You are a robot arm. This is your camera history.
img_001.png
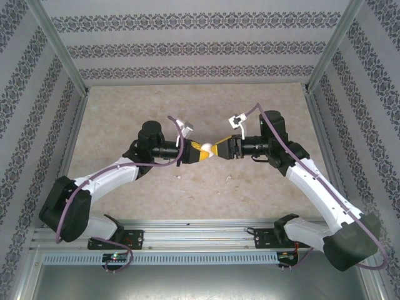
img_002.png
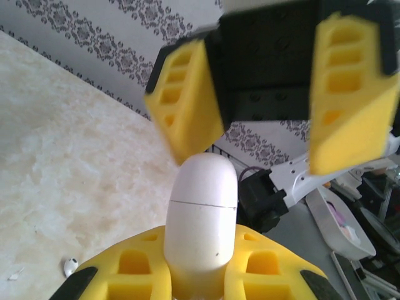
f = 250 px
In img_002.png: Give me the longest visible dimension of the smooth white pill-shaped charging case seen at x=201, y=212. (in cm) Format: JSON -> {"value_cm": 3.4}
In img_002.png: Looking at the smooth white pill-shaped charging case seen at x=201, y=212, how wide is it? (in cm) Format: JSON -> {"value_cm": 2.0}
